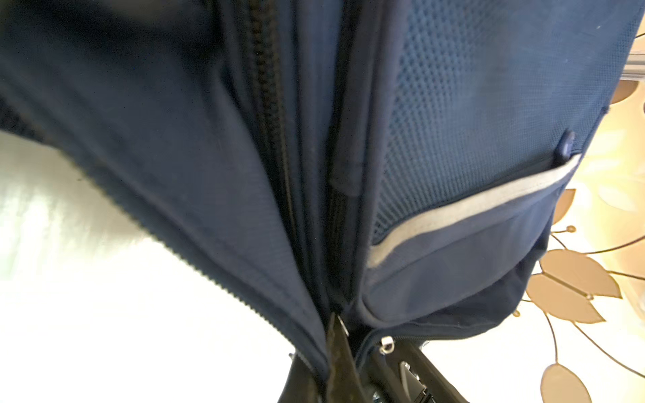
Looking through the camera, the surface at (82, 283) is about 0.09 meters away.
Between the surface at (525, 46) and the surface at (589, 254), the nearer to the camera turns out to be the surface at (525, 46).
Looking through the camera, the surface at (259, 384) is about 0.19 meters away.
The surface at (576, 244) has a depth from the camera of 0.52 meters.
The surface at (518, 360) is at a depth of 0.55 meters.
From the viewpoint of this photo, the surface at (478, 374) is 0.60 meters away.
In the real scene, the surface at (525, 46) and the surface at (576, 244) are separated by 0.71 meters, point to point.
